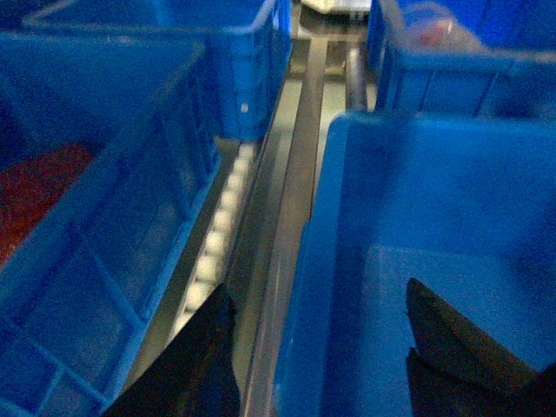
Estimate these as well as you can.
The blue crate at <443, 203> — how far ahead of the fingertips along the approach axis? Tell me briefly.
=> It's 21.6 centimetres.
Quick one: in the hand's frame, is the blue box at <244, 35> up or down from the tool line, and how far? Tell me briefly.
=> Offset is 4.3 centimetres up.
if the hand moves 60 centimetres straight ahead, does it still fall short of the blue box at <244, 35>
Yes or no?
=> No
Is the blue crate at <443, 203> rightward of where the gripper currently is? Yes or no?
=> Yes
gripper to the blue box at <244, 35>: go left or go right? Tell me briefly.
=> It's left for the blue box at <244, 35>.
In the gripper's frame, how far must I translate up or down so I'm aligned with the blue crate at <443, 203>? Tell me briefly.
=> Move 8.9 centimetres down.
